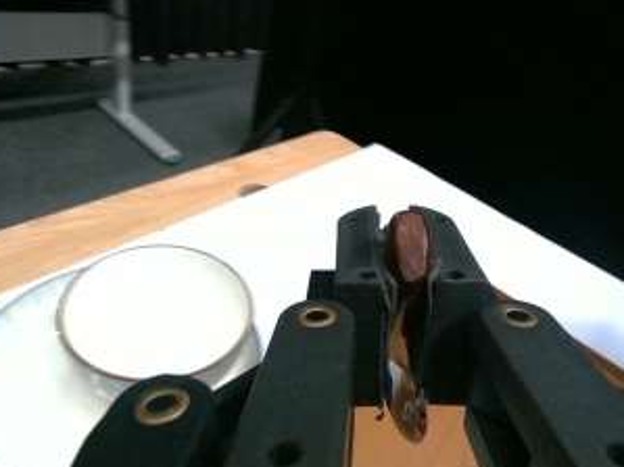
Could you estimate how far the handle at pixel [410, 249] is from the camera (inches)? 3.3 in.
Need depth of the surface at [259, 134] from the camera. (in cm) 163.6 cm.
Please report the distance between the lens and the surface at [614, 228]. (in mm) 1021 mm.
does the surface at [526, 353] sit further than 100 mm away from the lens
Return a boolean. False
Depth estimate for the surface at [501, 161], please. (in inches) 48.0 in.
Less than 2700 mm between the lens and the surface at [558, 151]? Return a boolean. True
